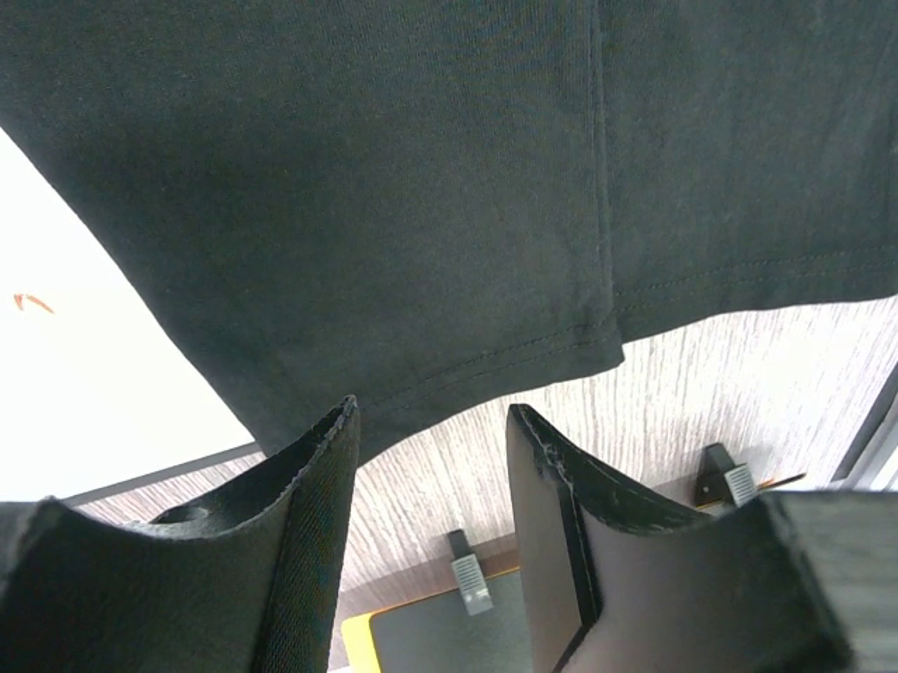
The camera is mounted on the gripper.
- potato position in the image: not in frame
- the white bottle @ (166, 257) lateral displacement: not in this picture
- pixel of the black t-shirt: (423, 170)
